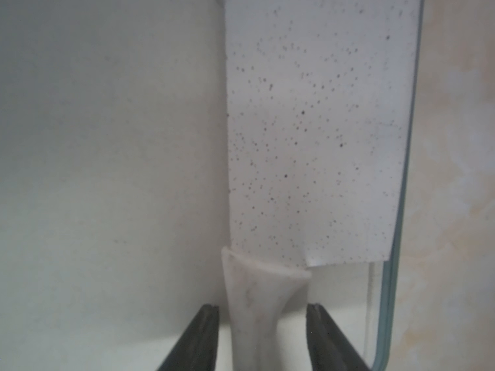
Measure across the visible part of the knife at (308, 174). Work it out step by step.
Actual size: about 7.2 cm
Opposite edges: (229, 174), (402, 174)
Apparent size = 402 - 229 = 173 px
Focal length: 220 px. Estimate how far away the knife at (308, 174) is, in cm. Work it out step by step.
Depth = focal length * actual size / apparent size = 220 * 7.2 / 173 = 9.2 cm
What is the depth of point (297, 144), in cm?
8.4
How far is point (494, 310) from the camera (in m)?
0.12
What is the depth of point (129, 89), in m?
0.07
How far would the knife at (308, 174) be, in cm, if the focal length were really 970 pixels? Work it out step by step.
Depth = focal length * actual size / apparent size = 970 * 7.2 / 173 = 40.4 cm
